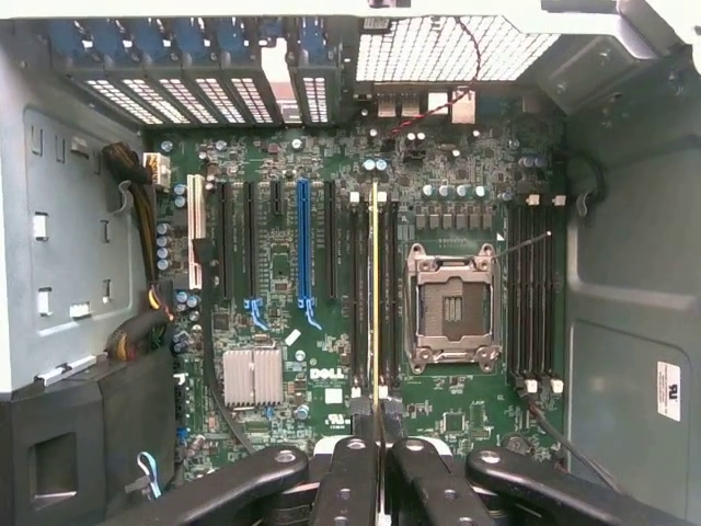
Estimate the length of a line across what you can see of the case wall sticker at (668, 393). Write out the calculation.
Real size ≈ 3.0 cm
Endpoints: (668, 364), (668, 418)
Size in pixels = 418 - 364 = 54 px
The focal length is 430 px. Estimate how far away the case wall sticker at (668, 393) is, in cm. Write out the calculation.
Distance = focal length × real size / size in pixels = 430 × 3.0 / 54 = 23.9 cm
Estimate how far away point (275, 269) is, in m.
0.338
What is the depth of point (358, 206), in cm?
33.3
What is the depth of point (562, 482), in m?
0.090
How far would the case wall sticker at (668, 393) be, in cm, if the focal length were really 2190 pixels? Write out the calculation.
Distance = focal length × real size / size in pixels = 2190 × 3.0 / 54 = 121.7 cm
